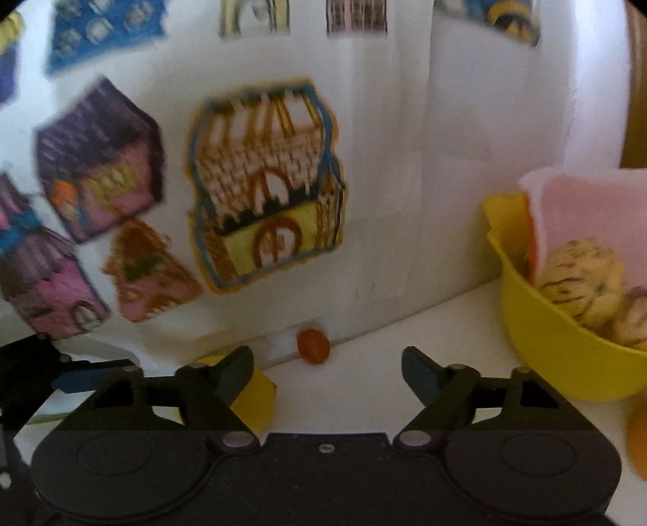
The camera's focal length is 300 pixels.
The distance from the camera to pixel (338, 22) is 10.3 cm.
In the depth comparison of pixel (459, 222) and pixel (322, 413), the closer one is pixel (322, 413).
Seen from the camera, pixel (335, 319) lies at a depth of 21.2 cm.
